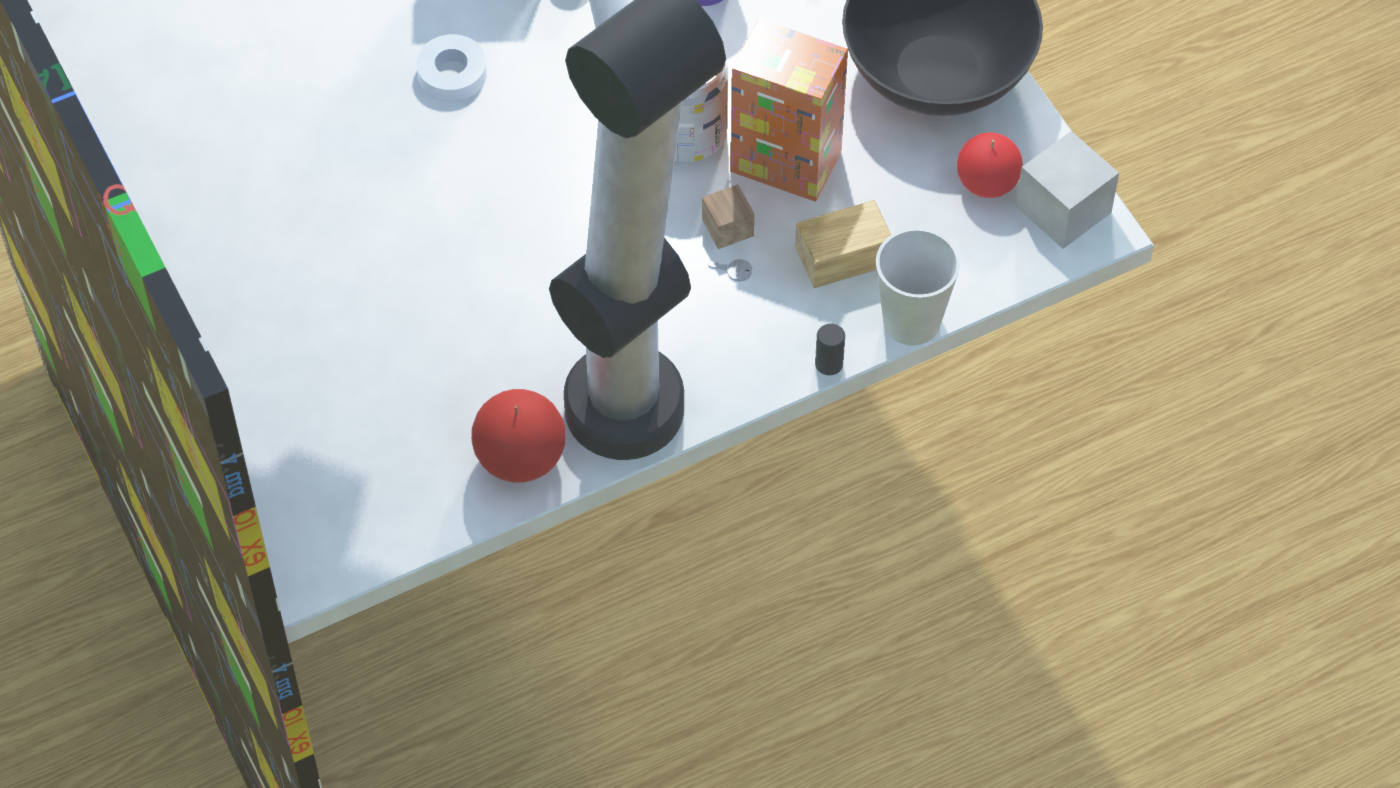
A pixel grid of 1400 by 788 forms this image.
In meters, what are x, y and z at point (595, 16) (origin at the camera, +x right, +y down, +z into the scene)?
(-0.080, -0.290, 2.447)

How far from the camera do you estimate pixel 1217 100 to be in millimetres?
4148

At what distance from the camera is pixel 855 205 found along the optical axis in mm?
2953

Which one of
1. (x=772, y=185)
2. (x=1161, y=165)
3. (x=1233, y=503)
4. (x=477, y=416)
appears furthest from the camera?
(x=1161, y=165)

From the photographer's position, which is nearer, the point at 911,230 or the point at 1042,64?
the point at 911,230

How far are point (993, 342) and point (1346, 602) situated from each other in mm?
540

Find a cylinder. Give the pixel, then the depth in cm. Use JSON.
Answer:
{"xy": [830, 349], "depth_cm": 286.5}

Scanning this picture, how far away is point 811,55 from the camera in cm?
289.7

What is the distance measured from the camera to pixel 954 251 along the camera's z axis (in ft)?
9.383

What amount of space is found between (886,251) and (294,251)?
21.91 inches

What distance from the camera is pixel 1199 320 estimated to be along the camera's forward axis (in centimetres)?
396.6

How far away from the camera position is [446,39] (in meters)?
3.085

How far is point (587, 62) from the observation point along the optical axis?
93.45 inches

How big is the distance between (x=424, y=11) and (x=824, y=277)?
0.504 metres

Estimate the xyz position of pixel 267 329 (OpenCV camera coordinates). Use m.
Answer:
(-0.398, -0.059, 2.930)

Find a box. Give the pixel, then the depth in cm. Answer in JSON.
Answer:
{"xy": [787, 109], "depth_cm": 290.5}

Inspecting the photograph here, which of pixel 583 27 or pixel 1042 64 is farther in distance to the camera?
pixel 1042 64

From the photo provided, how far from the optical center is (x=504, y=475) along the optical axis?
2.805 meters

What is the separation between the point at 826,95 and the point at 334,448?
54.6 cm
